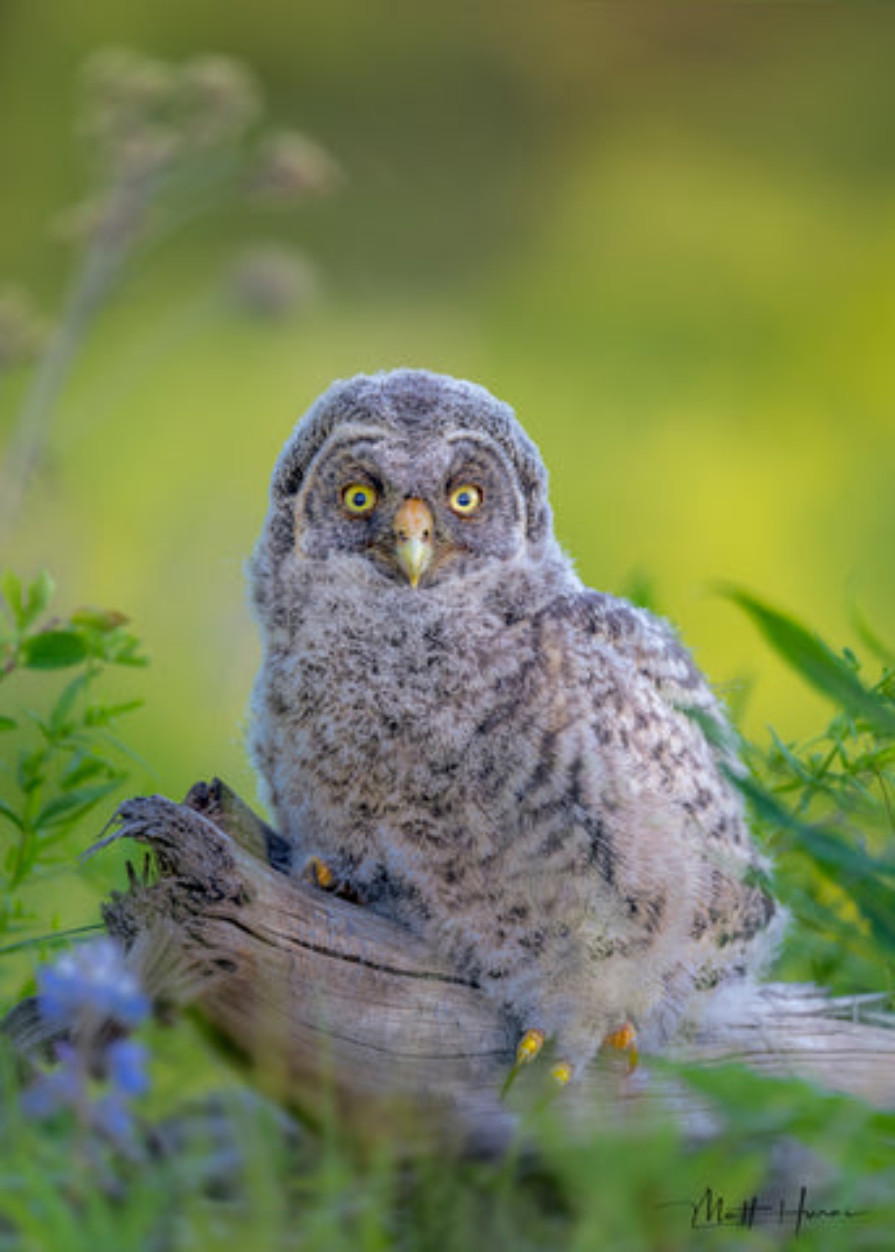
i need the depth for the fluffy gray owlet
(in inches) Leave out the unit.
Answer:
45.6
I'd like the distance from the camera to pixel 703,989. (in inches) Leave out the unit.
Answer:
47.1
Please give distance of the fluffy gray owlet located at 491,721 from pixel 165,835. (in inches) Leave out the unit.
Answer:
7.6
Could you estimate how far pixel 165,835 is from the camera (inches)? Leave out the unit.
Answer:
41.0
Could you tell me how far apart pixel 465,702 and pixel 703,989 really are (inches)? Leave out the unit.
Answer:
7.5
